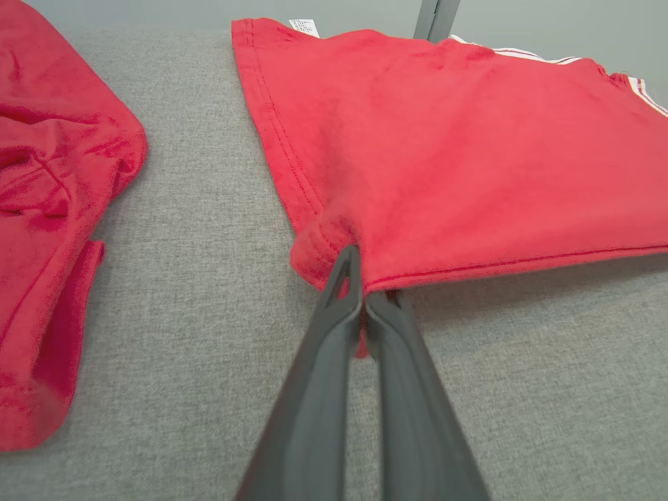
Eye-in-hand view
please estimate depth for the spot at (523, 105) 25.7 centimeters or so.
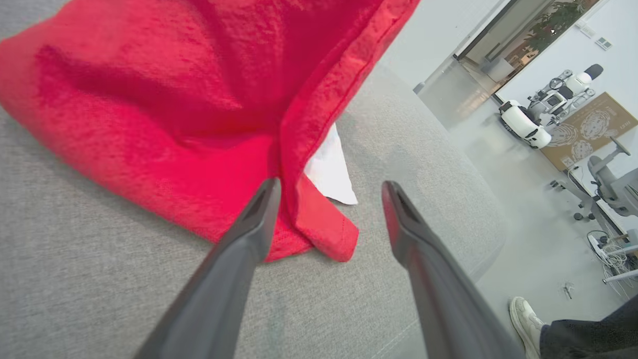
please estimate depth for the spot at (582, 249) 154.5 centimeters or so.
